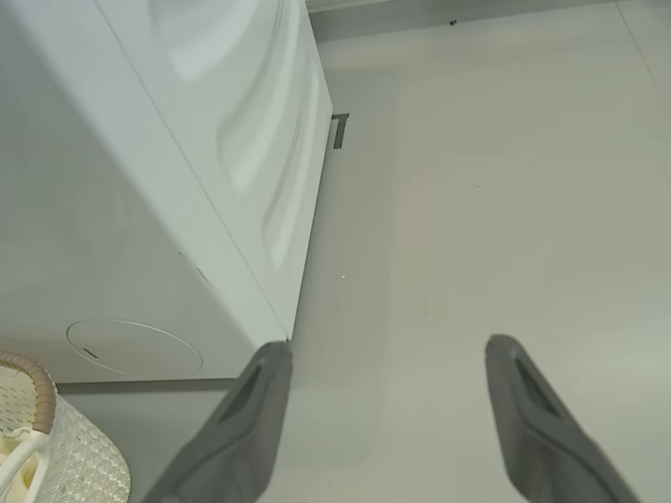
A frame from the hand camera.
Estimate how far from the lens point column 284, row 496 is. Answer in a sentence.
Point column 284, row 496 sits about 15.8 inches away.

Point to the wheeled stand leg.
This image doesn't seem to have a wheeled stand leg in it.

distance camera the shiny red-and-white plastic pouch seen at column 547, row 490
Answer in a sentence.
I can't spot any shiny red-and-white plastic pouch.

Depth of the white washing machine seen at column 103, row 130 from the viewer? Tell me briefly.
Around 10.0 inches.

